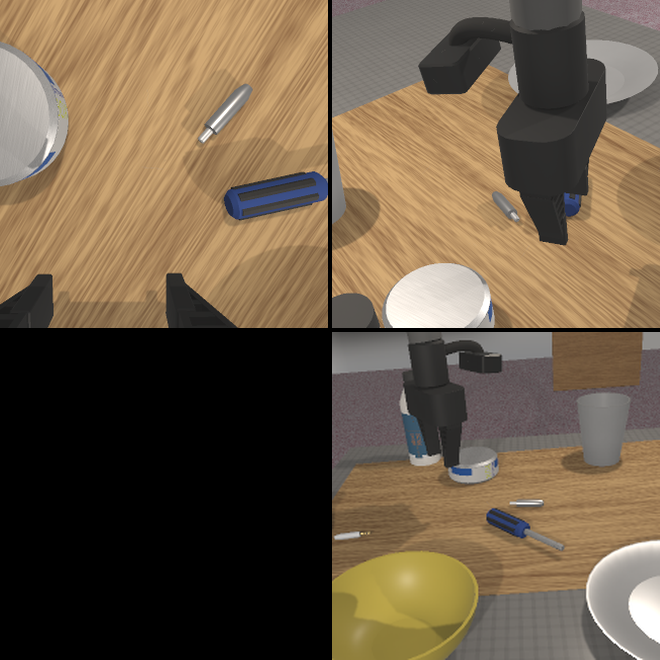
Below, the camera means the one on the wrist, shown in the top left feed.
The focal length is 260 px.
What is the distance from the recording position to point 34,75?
13.8 cm

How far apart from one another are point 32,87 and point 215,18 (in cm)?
13.1

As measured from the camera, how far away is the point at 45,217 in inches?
7.08

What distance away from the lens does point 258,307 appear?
8.28 inches

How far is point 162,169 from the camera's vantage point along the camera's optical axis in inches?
7.45

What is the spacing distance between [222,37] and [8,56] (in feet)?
0.456

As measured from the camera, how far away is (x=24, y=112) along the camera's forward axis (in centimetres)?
13.9

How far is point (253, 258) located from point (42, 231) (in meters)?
0.161

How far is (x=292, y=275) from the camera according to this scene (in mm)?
212

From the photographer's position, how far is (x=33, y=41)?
169 millimetres

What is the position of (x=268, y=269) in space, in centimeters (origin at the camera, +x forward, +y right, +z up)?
(20.8, 8.0, -8.2)

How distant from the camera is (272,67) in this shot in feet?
0.637

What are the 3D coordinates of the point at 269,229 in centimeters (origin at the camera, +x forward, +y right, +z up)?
(20.5, 7.9, -5.0)

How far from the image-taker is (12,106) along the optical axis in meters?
0.138

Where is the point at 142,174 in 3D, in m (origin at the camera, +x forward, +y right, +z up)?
(0.188, -0.016, -0.008)
